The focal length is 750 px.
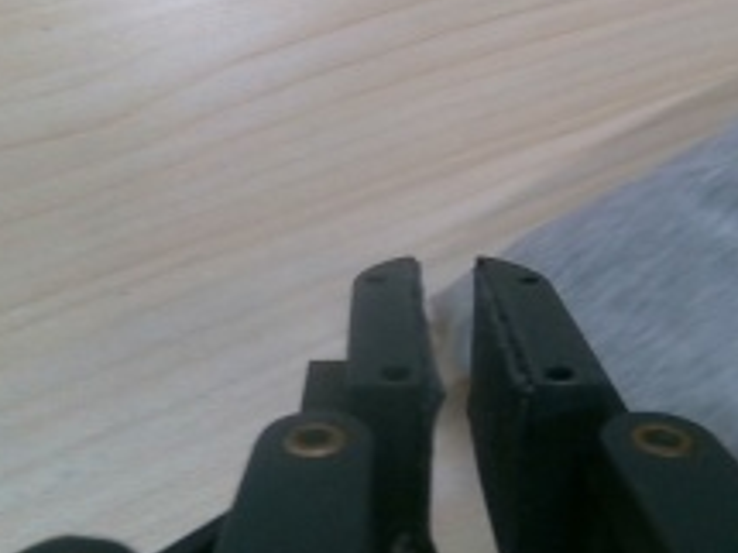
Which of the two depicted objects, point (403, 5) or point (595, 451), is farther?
point (403, 5)

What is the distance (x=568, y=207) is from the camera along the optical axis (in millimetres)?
173

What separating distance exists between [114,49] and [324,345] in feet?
0.284

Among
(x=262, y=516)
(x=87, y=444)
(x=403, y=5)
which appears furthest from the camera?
(x=403, y=5)

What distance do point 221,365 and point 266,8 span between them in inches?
3.81

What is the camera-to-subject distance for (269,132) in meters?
0.168

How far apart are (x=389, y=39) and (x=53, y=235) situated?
0.096m

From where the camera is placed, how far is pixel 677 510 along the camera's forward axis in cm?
6.0

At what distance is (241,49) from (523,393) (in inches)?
5.16

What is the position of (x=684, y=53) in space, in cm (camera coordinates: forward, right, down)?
(20.9, 8.9, -6.3)

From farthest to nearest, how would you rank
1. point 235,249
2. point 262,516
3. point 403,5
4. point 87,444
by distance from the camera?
point 403,5
point 235,249
point 87,444
point 262,516

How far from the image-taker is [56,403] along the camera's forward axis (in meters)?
0.130

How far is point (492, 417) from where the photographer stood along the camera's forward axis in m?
0.087

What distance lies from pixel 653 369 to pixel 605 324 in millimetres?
11

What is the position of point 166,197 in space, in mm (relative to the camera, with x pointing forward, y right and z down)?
(155, -42, -16)

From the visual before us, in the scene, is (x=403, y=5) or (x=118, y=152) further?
(x=403, y=5)

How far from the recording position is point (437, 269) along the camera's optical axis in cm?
15.9

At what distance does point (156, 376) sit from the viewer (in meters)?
0.136

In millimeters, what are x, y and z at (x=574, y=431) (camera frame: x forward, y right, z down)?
(75, 21, 16)

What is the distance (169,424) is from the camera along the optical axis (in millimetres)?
132

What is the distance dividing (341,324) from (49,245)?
0.193ft

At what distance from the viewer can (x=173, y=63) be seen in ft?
0.568

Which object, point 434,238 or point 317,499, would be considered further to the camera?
point 434,238
